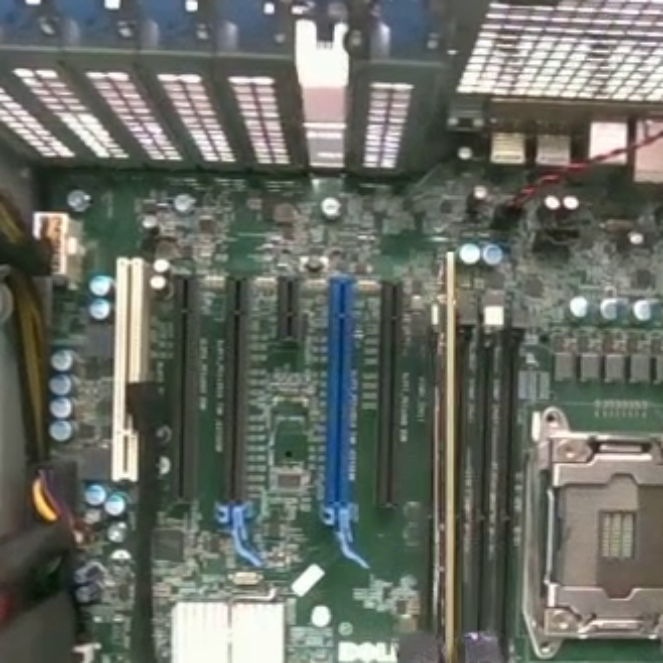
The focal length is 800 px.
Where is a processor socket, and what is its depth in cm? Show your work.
Position in the image: (617, 500)
Endpoints: (614, 637), (618, 433)
Size in the image = sqrt((618 - 614)**2 + (637 - 433)**2) = 204 px
Actual size ~ 8.4 cm
Distance from the camera = focal length * actual size / size in the image = 800 * 8.4 / 204 = 32.9 cm
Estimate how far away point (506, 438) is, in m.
0.324
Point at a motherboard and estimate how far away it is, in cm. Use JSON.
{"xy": [363, 416], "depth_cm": 32.4}
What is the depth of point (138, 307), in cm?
30.4
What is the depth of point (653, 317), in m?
0.328
